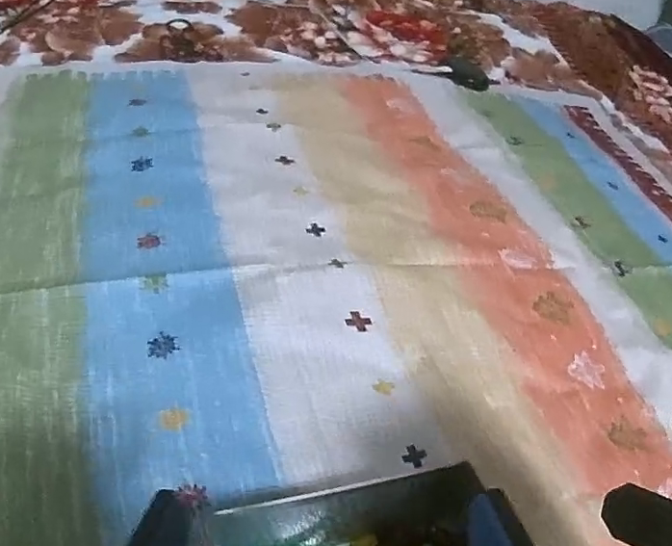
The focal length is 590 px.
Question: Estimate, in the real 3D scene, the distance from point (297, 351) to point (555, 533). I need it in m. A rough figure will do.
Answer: 0.21

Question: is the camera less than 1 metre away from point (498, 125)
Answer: Yes

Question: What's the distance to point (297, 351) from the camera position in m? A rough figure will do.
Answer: 0.41

